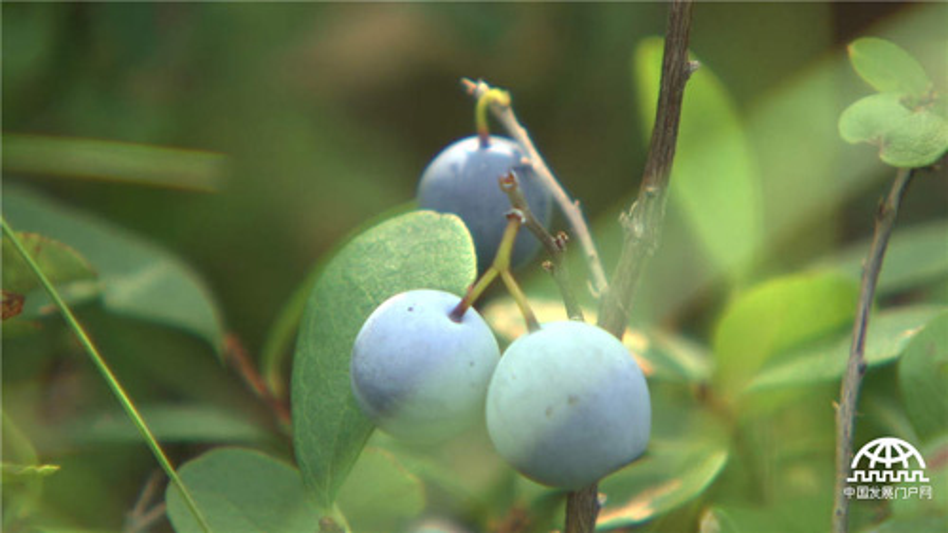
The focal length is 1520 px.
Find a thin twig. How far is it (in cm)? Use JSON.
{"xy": [548, 183], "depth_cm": 10.6}
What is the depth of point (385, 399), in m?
0.09
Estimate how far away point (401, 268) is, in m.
0.10
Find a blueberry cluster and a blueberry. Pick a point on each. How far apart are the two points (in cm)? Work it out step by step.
Blueberry cluster: at (465, 368), depth ≈ 8.7 cm
Blueberry: at (567, 404), depth ≈ 8.3 cm
Offset across the image ≈ 0.6 cm
Depth offset = 8.7 - 8.3 = 0.4 cm
Distance = sqrt(offset across the image^2 + depth offset^2) = sqrt(0.6^2 + 0.4^2) = 0.7 cm
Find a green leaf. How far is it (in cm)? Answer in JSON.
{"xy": [342, 321], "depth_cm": 9.8}
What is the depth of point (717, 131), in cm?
13.6
